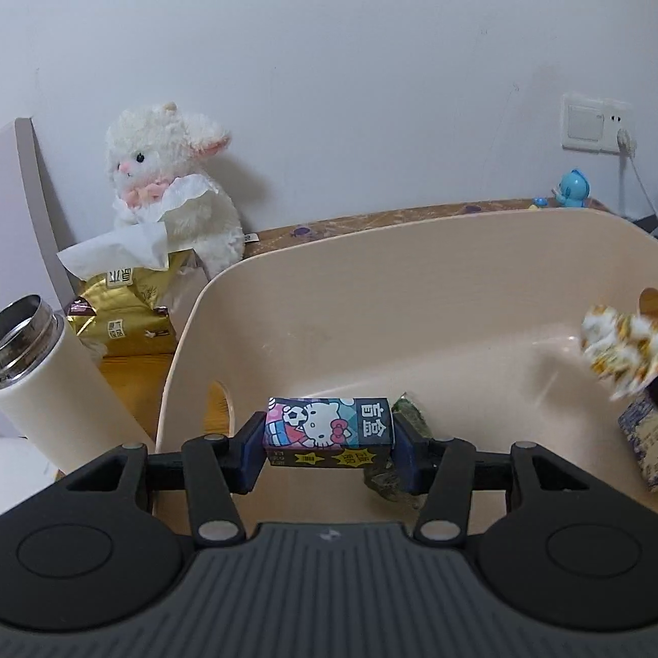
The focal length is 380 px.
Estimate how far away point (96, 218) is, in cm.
46.6
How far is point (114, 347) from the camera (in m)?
0.336
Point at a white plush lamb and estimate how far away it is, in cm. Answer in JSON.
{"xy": [159, 147], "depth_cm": 33.4}
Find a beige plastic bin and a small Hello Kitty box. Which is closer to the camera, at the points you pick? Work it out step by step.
Beige plastic bin: pixel (465, 312), depth ≈ 25.8 cm
Small Hello Kitty box: pixel (347, 433), depth ≈ 12.9 cm
Comparison: 12.9 < 25.8
Answer: small Hello Kitty box
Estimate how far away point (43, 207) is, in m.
0.399
